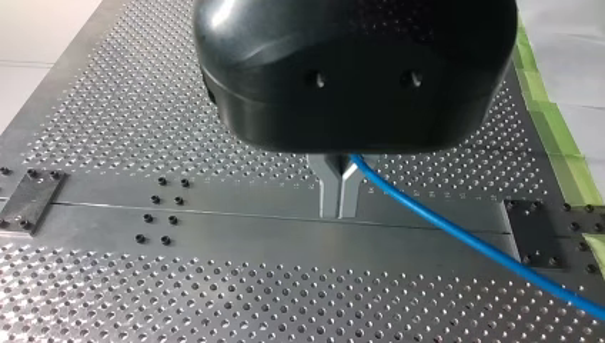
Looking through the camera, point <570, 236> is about 534 mm away.
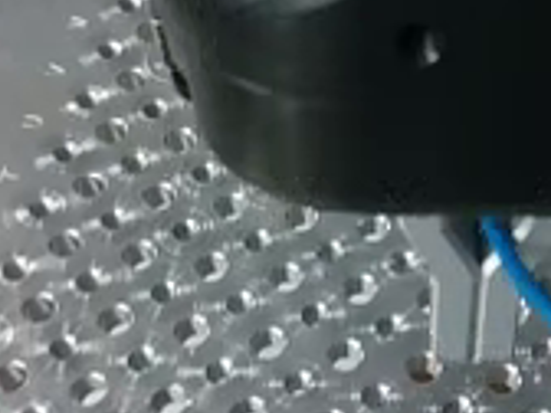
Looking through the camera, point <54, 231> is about 279 mm away.
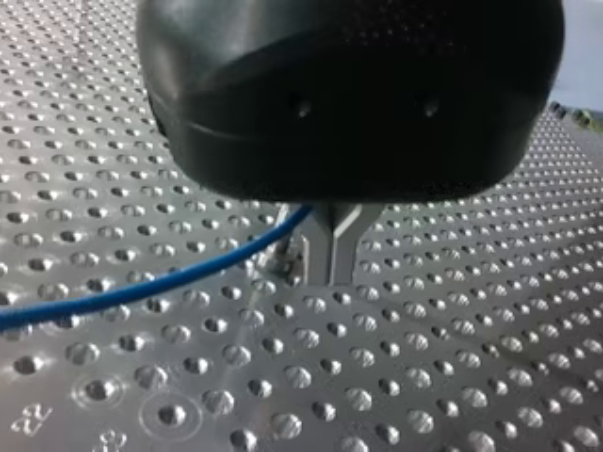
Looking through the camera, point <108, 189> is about 236 mm away.
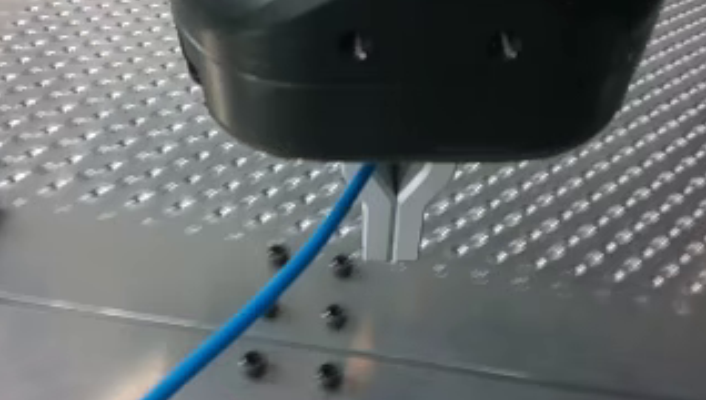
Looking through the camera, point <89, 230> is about 309 mm away.
